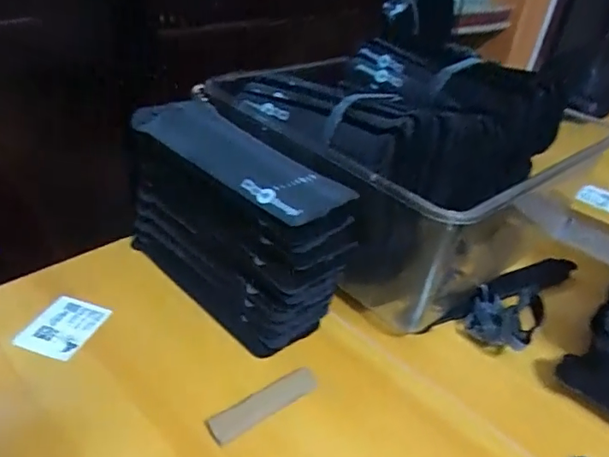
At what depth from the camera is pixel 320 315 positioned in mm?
434

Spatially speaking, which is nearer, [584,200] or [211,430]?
[211,430]

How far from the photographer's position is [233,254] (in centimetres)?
42.4

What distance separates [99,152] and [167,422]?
0.254 metres

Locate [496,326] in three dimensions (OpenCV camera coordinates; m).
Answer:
(0.161, 0.082, 0.431)

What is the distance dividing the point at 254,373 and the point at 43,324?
0.582ft

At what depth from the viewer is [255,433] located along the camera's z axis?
0.353 metres

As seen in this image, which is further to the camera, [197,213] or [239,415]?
[197,213]

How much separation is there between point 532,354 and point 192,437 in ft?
0.951

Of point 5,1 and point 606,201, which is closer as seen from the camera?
point 5,1

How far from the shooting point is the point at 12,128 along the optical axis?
0.465 m

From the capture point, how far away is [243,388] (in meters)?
0.379

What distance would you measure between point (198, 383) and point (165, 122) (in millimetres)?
239

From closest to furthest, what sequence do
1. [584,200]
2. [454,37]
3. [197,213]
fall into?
[197,213] → [584,200] → [454,37]

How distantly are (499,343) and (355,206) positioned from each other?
0.594 ft

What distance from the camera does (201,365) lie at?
40.4 centimetres

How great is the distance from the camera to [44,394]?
1.224 feet

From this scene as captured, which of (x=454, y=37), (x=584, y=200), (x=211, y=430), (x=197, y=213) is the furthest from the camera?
(x=454, y=37)

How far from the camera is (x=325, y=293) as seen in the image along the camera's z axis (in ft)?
1.392

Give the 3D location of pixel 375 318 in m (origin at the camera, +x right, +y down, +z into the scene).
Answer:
(0.064, 0.080, 0.458)

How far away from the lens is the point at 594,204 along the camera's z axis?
2.307 ft

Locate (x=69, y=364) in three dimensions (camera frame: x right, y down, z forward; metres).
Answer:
(-0.180, 0.104, 0.395)

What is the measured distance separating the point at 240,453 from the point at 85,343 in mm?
159
